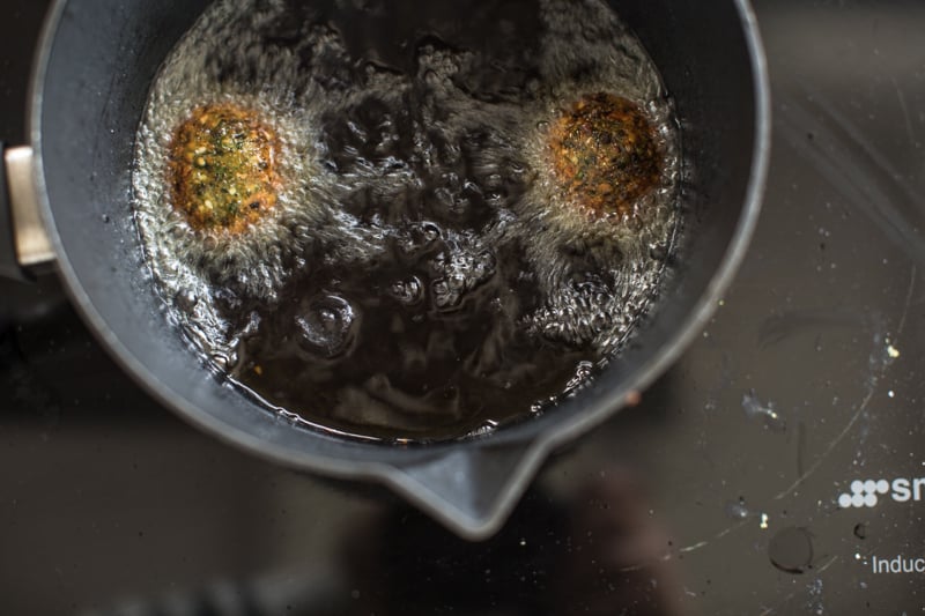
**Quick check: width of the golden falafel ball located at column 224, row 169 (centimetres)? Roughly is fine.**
3 cm

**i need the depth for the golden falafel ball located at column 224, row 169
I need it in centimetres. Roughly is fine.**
40 cm

